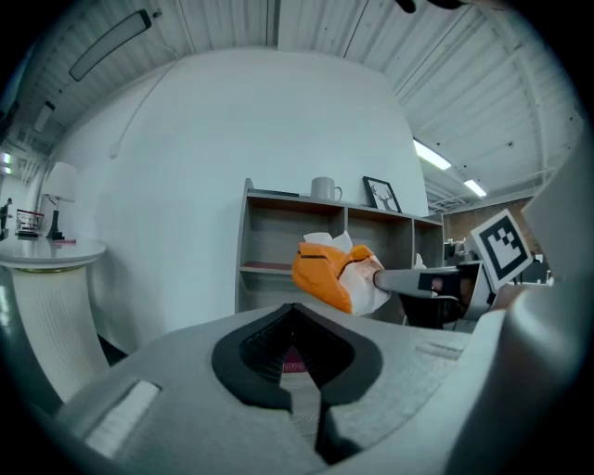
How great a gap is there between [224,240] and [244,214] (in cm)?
18.6

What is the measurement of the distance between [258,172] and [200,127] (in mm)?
426

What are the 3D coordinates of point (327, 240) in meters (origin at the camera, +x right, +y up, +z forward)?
(0.042, -0.007, 0.193)

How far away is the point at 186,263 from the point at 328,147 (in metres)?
0.79

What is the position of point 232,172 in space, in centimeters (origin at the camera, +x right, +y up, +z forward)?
(-26.3, 26.2, 51.4)

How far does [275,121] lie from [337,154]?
341mm

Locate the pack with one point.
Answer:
(334, 276)

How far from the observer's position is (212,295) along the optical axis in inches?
18.38

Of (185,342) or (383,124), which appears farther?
(383,124)

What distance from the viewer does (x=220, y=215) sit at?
1.626 ft

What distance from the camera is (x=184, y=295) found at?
449 millimetres

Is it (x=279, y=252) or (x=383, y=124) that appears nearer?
(x=279, y=252)

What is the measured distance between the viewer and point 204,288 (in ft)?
1.52

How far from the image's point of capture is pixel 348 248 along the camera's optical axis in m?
0.18

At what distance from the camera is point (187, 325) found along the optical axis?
436mm

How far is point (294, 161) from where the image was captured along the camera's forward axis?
55.3 centimetres

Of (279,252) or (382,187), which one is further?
(382,187)

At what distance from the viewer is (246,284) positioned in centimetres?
44.3
